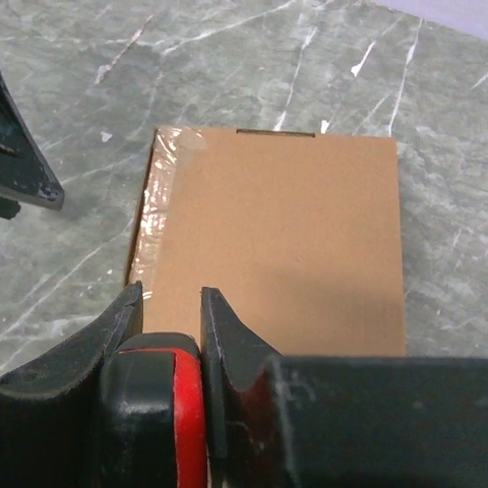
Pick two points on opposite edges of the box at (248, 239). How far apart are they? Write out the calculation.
Physical size ≈ 18.4 cm
Opposite edges: (134, 233), (401, 249)
Size in the image = √((401 − 134)² + (249 − 233)²) = 267 px
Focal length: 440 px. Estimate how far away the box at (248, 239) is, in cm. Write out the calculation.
Distance = focal length × physical size / size in the image = 440 × 18.4 / 267 = 30.3 cm
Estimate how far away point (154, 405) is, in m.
0.071
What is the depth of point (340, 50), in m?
0.440
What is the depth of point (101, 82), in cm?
44.7
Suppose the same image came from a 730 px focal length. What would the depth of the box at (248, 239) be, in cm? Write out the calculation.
Distance = focal length × physical size / size in the image = 730 × 18.4 / 267 = 50.3 cm
